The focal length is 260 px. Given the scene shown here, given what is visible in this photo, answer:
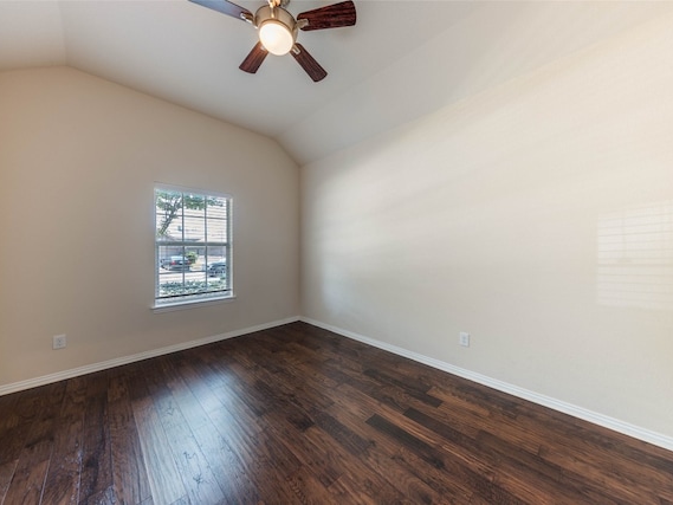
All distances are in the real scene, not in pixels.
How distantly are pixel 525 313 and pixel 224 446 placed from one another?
2412 mm

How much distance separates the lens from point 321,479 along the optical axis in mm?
1408

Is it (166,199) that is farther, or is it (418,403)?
(166,199)

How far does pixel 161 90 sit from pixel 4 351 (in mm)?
2801

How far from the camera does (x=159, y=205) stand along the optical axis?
10.2 feet

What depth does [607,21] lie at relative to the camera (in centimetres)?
167

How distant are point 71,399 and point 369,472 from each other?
2442 mm

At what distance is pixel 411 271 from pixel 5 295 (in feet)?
12.1

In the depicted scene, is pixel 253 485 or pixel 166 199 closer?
pixel 253 485

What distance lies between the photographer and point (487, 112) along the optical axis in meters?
2.30

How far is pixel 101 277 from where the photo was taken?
2.71 metres

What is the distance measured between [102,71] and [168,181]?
109cm

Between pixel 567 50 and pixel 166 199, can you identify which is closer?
pixel 567 50

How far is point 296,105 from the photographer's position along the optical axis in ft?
10.4

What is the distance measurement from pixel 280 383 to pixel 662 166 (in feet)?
10.4

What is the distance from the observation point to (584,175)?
72.8 inches

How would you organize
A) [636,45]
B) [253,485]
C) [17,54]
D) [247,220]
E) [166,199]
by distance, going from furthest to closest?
[247,220] > [166,199] > [17,54] > [636,45] > [253,485]

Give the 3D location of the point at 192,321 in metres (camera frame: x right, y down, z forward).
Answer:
(-1.76, 0.85, 3.29)

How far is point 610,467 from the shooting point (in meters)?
1.44

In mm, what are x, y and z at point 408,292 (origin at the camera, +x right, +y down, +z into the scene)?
(818, 453, 2933)

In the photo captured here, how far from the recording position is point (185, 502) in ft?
4.28

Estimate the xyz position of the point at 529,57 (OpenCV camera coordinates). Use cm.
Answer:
(149, -150, 199)

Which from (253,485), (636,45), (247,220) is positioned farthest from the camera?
(247,220)
